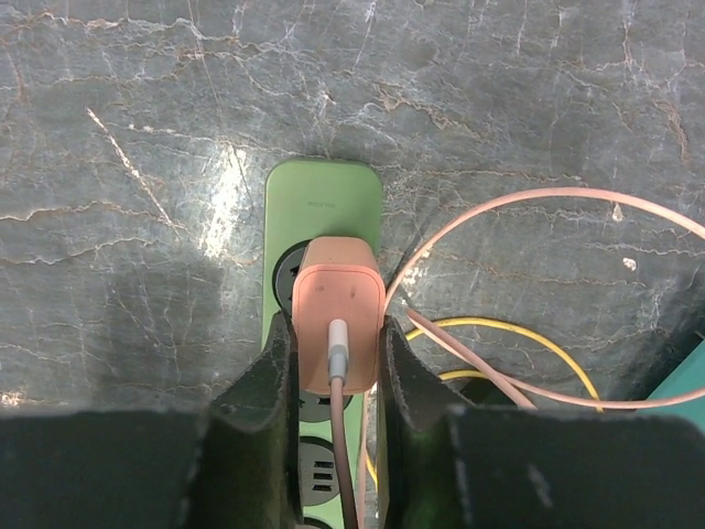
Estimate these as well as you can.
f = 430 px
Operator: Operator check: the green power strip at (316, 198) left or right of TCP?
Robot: Left, judging by the image.
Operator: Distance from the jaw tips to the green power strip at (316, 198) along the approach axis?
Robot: Around 1.8 inches forward.
